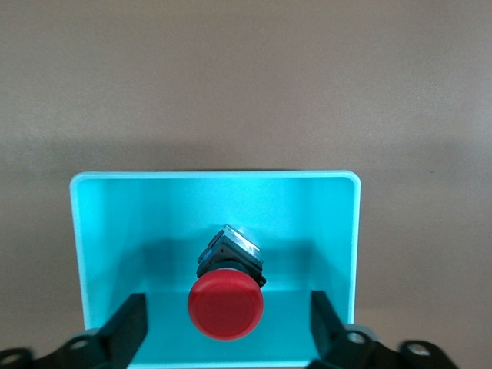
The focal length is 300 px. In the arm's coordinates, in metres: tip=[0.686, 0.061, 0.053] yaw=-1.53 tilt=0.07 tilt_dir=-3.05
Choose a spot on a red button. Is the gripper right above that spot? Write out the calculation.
Red button: pixel (226, 305)
Where the gripper would land: (229, 300)
Offset right in the image ≈ 0.000 m
Offset up in the image ≈ 0.010 m
Image right, in the arm's axes = (cos(yaw), sin(yaw)) = (cos(-1.53), sin(-1.53)) = (0.041, -0.999)
Image up, in the arm's axes = (-sin(yaw), cos(yaw)) = (0.999, 0.041)
Move = offset right × image right + offset up × image up = 0.000 × (0.041, -0.999) + 0.010 × (0.999, 0.041) = (0.010, 0.000) m
Goal = tip + move = (0.686, 0.061) + (0.010, 0.000) = (0.696, 0.061) m
Length of the move = √(0.010² + 0.000²) = 0.010 m
Lined up (within 0.02 m)? 0.010 < 0.02, so yes
